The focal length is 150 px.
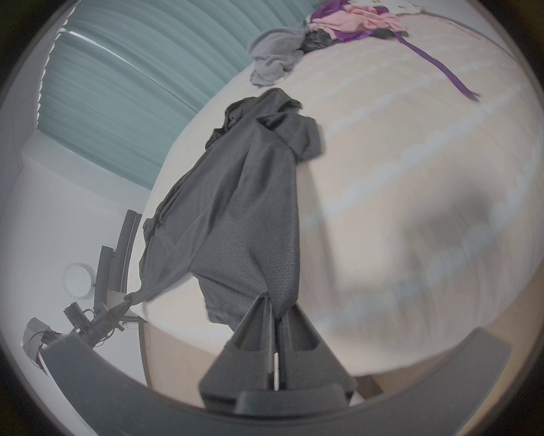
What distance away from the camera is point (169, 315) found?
0.688 ft

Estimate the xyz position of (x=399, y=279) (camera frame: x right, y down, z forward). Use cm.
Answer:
(7.9, 3.7, 6.8)

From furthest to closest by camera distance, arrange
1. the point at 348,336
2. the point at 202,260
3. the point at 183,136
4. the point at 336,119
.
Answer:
the point at 183,136
the point at 202,260
the point at 336,119
the point at 348,336

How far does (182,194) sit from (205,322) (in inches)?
10.46

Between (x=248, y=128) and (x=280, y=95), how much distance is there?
0.257 ft

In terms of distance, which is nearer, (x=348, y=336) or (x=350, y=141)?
(x=348, y=336)

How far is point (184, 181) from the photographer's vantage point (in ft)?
0.995

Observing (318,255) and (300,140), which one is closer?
(318,255)

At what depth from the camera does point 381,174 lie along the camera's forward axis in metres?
0.094

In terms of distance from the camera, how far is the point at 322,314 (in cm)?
8.9

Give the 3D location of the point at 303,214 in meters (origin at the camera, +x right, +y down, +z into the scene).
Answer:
(0.027, -0.004, 0.122)

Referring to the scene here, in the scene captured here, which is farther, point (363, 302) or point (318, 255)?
point (318, 255)

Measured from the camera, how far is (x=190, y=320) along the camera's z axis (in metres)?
0.171

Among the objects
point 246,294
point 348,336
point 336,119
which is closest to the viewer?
point 348,336

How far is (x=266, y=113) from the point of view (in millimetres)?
218

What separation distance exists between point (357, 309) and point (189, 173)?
37.3cm

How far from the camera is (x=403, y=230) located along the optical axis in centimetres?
7.5

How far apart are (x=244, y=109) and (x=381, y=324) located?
33.8 centimetres

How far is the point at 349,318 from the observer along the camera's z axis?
78mm

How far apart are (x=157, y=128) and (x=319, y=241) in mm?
2110

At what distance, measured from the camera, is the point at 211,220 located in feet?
0.603

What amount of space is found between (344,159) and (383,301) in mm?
113

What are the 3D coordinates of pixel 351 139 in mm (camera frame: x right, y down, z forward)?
(75, -74, 118)
